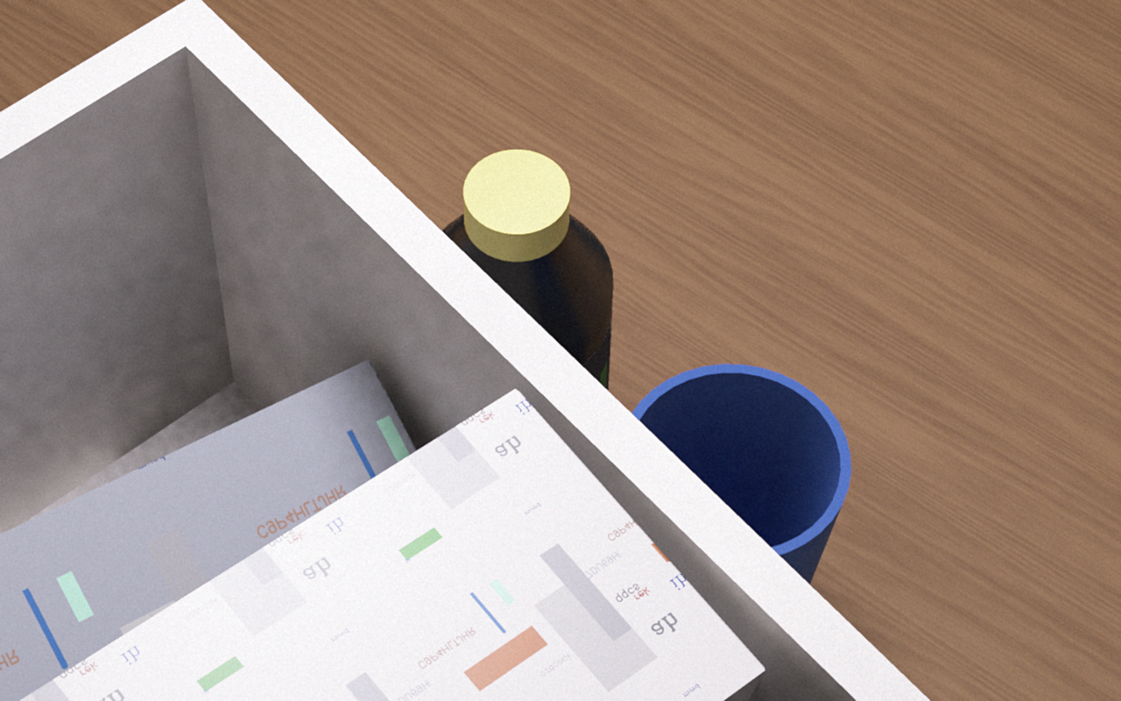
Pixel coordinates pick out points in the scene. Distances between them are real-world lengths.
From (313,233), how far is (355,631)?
0.504 ft

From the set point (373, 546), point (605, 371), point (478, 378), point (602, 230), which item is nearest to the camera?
point (373, 546)

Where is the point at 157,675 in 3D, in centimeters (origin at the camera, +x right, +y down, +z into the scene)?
(-9.4, 7.5, 65.9)

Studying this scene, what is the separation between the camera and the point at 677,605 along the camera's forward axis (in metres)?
0.693

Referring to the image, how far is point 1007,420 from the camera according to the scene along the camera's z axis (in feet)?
3.030

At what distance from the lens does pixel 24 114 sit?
772 mm

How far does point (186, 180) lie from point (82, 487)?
0.124 meters

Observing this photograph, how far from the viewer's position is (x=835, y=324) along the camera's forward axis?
944mm

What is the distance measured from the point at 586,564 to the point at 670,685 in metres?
0.037

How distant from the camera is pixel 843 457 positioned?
804mm

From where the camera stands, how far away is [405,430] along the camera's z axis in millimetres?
795

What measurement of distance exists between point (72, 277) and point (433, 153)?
0.193 metres

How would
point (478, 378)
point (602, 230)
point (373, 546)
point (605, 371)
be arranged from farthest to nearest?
point (602, 230) → point (605, 371) → point (478, 378) → point (373, 546)

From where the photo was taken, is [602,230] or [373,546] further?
[602,230]

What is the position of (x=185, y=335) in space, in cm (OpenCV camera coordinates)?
(-11.7, -0.5, 88.5)

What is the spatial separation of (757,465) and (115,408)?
0.662 feet

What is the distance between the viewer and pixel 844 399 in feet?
3.042

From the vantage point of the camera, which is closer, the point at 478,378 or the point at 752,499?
the point at 478,378

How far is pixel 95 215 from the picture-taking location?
2.658 ft

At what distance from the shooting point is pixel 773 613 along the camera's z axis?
2.254 ft

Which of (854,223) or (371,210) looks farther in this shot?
(854,223)

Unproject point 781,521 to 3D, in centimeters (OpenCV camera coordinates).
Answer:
(6.7, 5.2, 85.9)

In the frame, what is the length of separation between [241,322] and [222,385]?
1.72 inches
